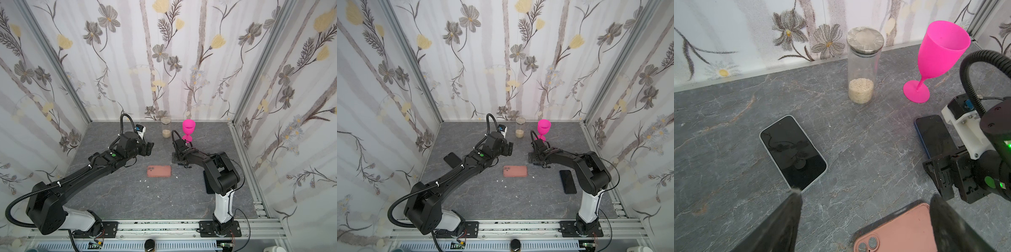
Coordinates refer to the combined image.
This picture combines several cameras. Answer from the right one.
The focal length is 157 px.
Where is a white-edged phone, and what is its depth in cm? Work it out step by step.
Location: (793, 151)
Edges: (773, 123), (813, 183)
Apparent size = √((813 − 773)² + (183 − 123)²) = 72 px
Real size ≈ 15.0 cm
Distance from the camera = focal length × real size ÷ apparent size = 157 × 15.0 ÷ 72 = 32.7 cm
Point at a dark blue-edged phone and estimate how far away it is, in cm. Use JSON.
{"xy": [934, 135], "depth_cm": 36.1}
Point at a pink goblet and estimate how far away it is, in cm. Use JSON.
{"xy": [939, 55], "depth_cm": 28.9}
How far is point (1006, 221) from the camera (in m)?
0.292
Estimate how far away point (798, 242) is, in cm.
24.9
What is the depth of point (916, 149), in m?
0.350
